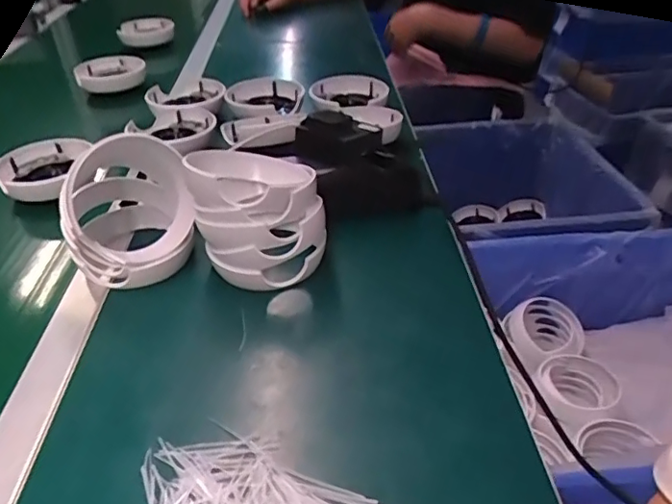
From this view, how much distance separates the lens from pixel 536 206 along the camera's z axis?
1.315m

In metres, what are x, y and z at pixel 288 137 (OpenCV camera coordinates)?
(-0.055, -0.134, 0.644)

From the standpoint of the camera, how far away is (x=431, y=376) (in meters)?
0.426

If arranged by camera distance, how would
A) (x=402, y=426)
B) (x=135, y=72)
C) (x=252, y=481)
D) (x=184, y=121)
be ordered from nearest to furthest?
(x=252, y=481)
(x=402, y=426)
(x=184, y=121)
(x=135, y=72)

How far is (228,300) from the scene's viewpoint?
1.678 ft

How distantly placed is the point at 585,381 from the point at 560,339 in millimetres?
129

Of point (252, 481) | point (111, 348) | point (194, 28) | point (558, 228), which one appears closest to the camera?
point (252, 481)

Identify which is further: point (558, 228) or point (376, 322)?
point (558, 228)

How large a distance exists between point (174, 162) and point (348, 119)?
8.27 inches

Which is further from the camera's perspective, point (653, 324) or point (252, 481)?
point (653, 324)

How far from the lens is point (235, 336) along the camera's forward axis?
469mm

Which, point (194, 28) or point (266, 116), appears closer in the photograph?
point (266, 116)

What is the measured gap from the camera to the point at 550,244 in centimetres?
89.2

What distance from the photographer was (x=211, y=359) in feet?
1.479

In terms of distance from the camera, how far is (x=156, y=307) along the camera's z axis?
1.673 ft

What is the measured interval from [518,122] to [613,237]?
1.587 feet

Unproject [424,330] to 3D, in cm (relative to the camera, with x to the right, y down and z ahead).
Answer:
(7.6, 6.7, 47.2)

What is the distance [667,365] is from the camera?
90.7 centimetres

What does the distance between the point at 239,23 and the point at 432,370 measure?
1226mm

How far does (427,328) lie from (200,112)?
1.615ft

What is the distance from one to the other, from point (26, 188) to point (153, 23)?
0.738 metres

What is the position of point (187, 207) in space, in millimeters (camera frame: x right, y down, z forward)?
(-140, -42, 521)

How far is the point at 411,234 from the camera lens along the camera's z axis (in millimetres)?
589
